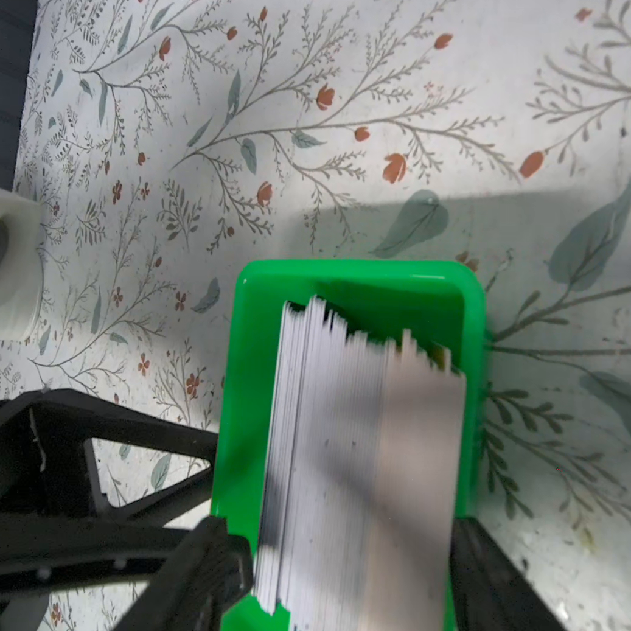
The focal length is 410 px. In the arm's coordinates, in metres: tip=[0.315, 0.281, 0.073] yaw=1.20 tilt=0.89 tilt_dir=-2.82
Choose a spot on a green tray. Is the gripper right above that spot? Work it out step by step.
Green tray: at (435, 290)
Going straight down, the gripper lands at: (365, 525)
Error right in the picture ~ 0.015 m
Error up in the picture ~ 0.057 m
Picture right, in the arm's axes = (cos(yaw), sin(yaw)) = (cos(1.20), sin(1.20)) = (0.362, 0.932)
Picture up, in the arm's axes = (-sin(yaw), cos(yaw)) = (-0.932, 0.362)
Move = error right * picture right + error up * picture up = 0.015 * (0.362, 0.932) + 0.057 * (-0.932, 0.362) = (-0.048, 0.035) m
Goal = tip + move = (0.315, 0.281) + (-0.048, 0.035) = (0.267, 0.316) m
Distance to move = sqrt((-0.048)**2 + 0.035**2) = 0.059 m
Lined up (within 0.02 m)? 0.059 >= 0.02, so no
